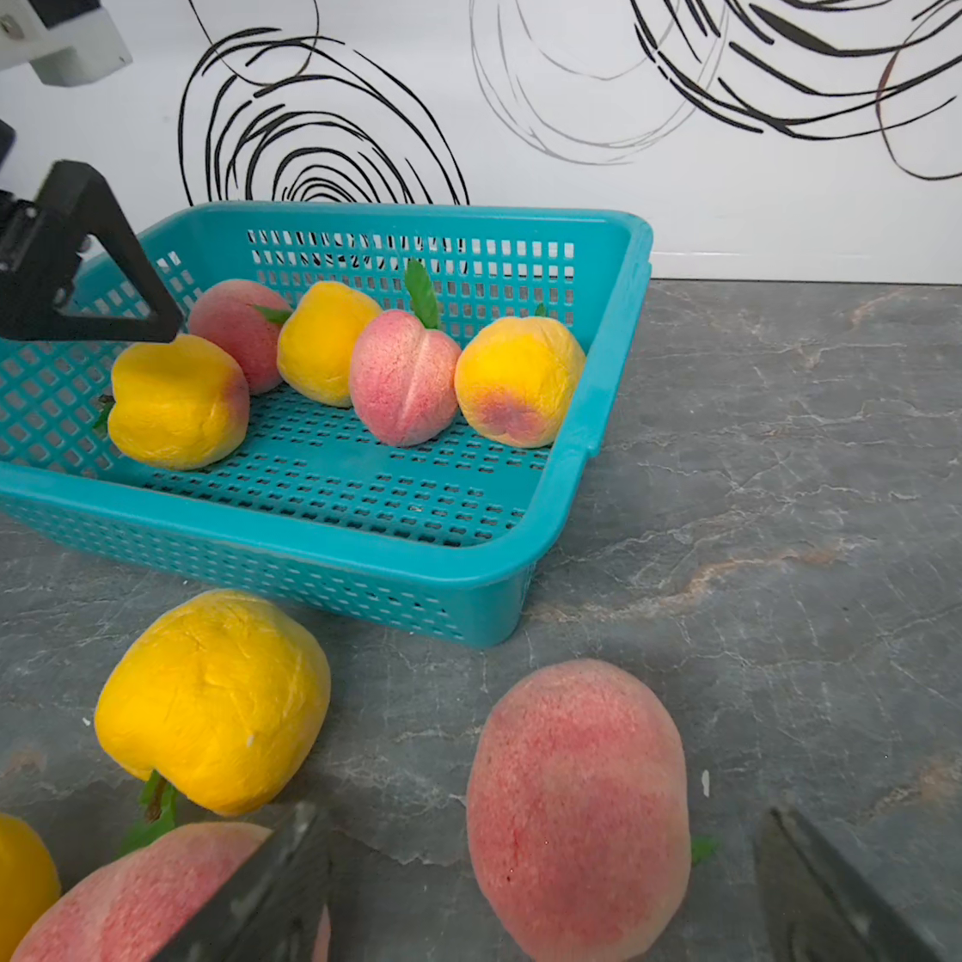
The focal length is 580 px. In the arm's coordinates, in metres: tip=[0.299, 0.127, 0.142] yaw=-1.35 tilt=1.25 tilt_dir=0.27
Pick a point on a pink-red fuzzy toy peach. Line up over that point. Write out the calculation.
Pink-red fuzzy toy peach: pixel (581, 848)
Spot straight below the gripper: (603, 890)
Error right in the picture ≈ -0.005 m
Error up in the picture ≈ 0.008 m
Picture right, in the arm's axes = (cos(yaw), sin(yaw)) = (cos(-1.35), sin(-1.35)) = (0.219, -0.976)
Picture up, in the arm's axes = (-sin(yaw), cos(yaw)) = (0.976, 0.219)
Move = error right * picture right + error up * picture up = -0.005 * (0.219, -0.976) + 0.008 * (0.976, 0.219) = (0.007, 0.007) m
Target = tip + move = (0.299, 0.127) + (0.007, 0.007) = (0.306, 0.134) m
Distance to move = sqrt(0.007^2 + 0.007^2) = 0.010 m
Already lined up (within 0.02 m)? 0.010 < 0.02, so yes
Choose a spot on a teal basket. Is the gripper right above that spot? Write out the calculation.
Teal basket: pixel (438, 551)
Spot straight below the gripper: (603, 890)
Error right in the picture ≈ -0.046 m
Error up in the picture ≈ 0.076 m
Picture right, in the arm's axes = (cos(yaw), sin(yaw)) = (cos(-1.35), sin(-1.35)) = (0.219, -0.976)
Picture up, in the arm's axes = (-sin(yaw), cos(yaw)) = (0.976, 0.219)
Move = error right * picture right + error up * picture up = -0.046 * (0.219, -0.976) + 0.076 * (0.976, 0.219) = (0.064, 0.062) m
Target = tip + move = (0.299, 0.127) + (0.064, 0.062) = (0.363, 0.189) m
Distance to move = sqrt(0.064^2 + 0.062^2) = 0.089 m
Lined up (within 0.02 m)? 0.089 >= 0.02, so no
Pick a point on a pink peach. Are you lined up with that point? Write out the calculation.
Pink peach: pixel (226, 319)
Spot straight below the gripper: (603, 890)
Error right in the picture ≈ -0.232 m
Error up in the picture ≈ 0.293 m
Picture right, in the arm's axes = (cos(yaw), sin(yaw)) = (cos(-1.35), sin(-1.35)) = (0.219, -0.976)
Picture up, in the arm's axes = (-sin(yaw), cos(yaw)) = (0.976, 0.219)
Move = error right * picture right + error up * picture up = -0.232 * (0.219, -0.976) + 0.293 * (0.976, 0.219) = (0.235, 0.291) m
Target = tip + move = (0.299, 0.127) + (0.235, 0.291) = (0.534, 0.418) m
Distance to move = sqrt(0.235^2 + 0.291^2) = 0.374 m
Lined up (within 0.02 m)? 0.374 >= 0.02, so no
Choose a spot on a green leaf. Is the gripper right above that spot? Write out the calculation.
Green leaf: pixel (420, 286)
Spot straight below the gripper: (603, 890)
Error right in the picture ≈ -0.092 m
Error up in the picture ≈ 0.273 m
Picture right, in the arm's axes = (cos(yaw), sin(yaw)) = (cos(-1.35), sin(-1.35)) = (0.219, -0.976)
Picture up, in the arm's axes = (-sin(yaw), cos(yaw)) = (0.976, 0.219)
Move = error right * picture right + error up * picture up = -0.092 * (0.219, -0.976) + 0.273 * (0.976, 0.219) = (0.246, 0.150) m
Target = tip + move = (0.299, 0.127) + (0.246, 0.150) = (0.545, 0.277) m
Distance to move = sqrt(0.246^2 + 0.150^2) = 0.288 m
Lined up (within 0.02 m)? 0.288 >= 0.02, so no
